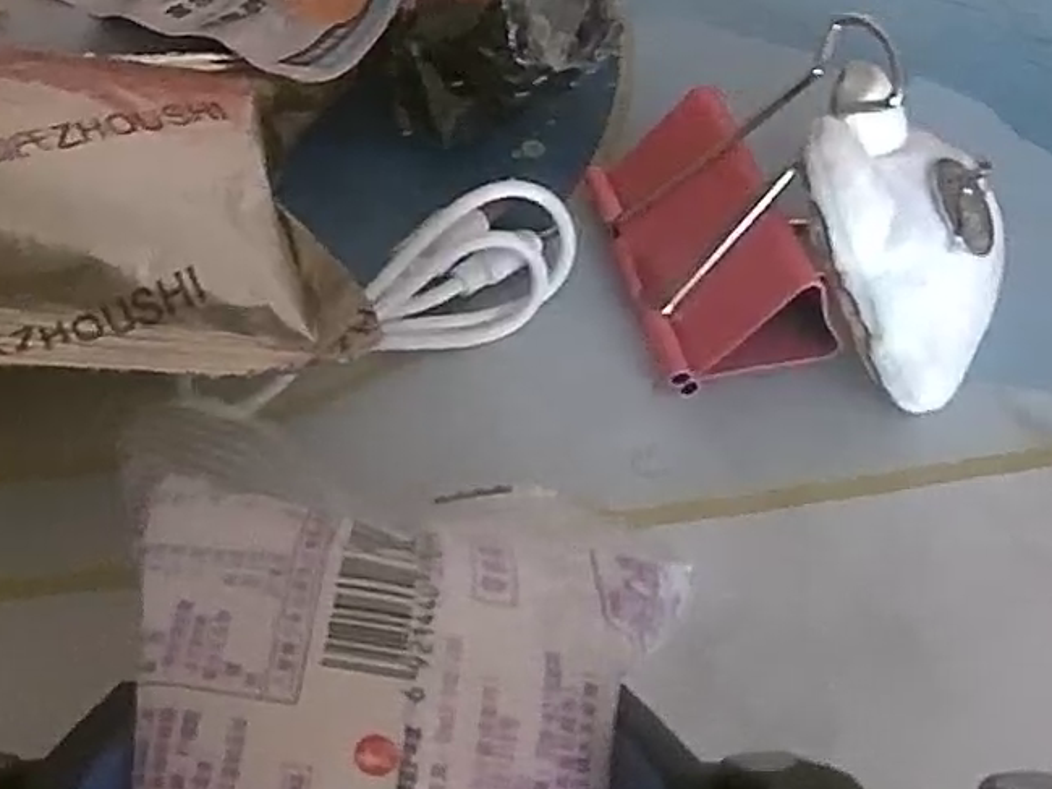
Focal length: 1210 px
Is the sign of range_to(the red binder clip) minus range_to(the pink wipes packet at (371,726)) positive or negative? Positive
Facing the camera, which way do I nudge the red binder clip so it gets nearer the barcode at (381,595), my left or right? Right
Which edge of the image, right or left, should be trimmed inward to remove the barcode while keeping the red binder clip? Left
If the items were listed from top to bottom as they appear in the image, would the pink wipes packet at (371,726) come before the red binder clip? No
